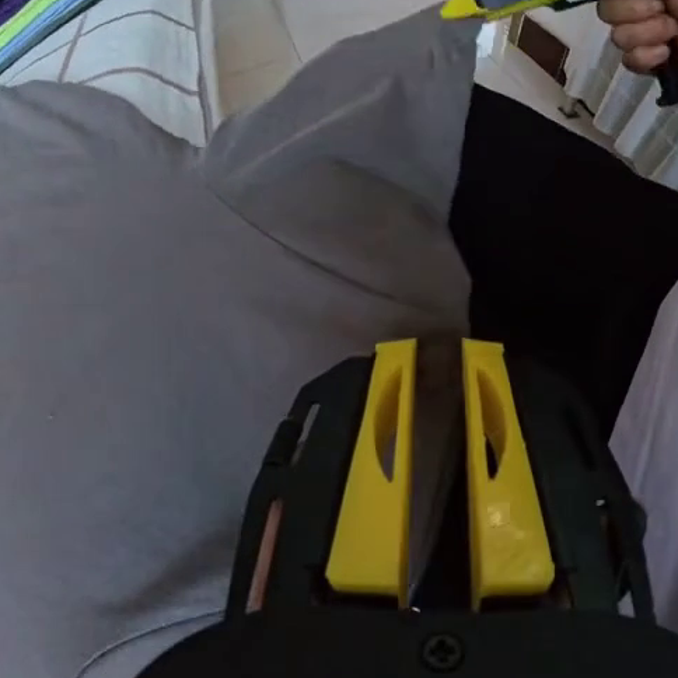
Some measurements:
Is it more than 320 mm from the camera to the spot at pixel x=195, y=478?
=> no
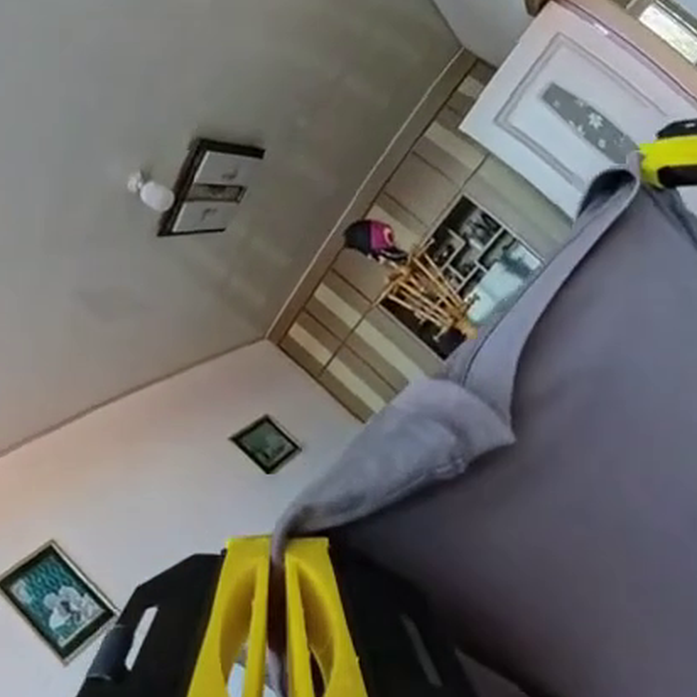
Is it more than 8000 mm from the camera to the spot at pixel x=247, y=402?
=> no
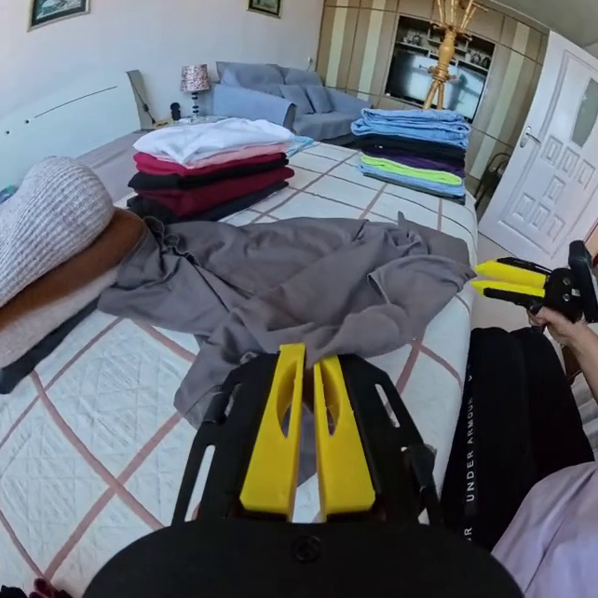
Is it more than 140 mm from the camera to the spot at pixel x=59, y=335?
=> yes
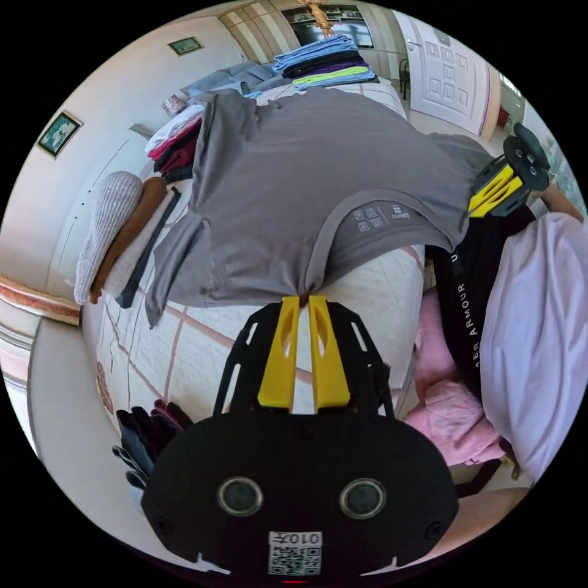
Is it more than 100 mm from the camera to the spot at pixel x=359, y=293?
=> yes
